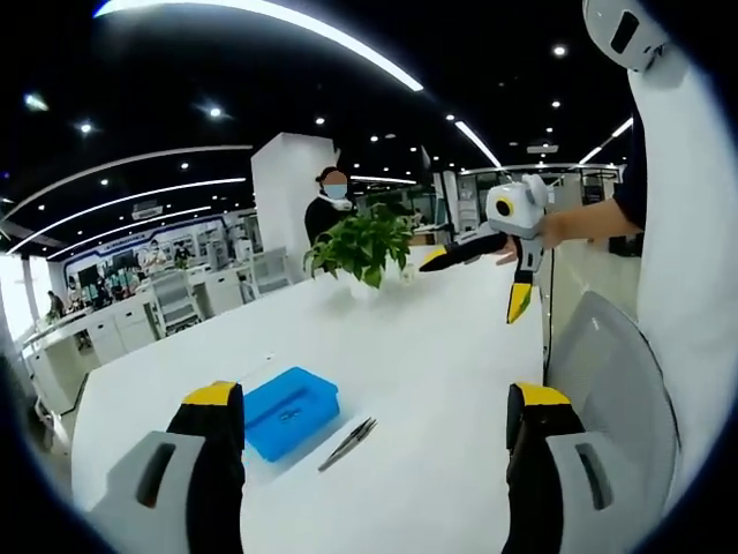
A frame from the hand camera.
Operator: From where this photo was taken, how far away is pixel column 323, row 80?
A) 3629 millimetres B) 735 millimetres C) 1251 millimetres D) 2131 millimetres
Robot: D
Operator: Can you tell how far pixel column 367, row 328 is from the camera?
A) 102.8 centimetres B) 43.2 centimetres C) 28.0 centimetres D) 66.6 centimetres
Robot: D
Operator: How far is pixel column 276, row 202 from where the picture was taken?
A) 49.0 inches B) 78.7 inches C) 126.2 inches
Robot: C
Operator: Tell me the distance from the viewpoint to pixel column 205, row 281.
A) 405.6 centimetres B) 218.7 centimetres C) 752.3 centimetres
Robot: B
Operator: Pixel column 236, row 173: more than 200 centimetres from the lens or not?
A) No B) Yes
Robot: B
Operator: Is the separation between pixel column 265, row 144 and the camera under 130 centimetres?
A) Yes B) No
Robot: B
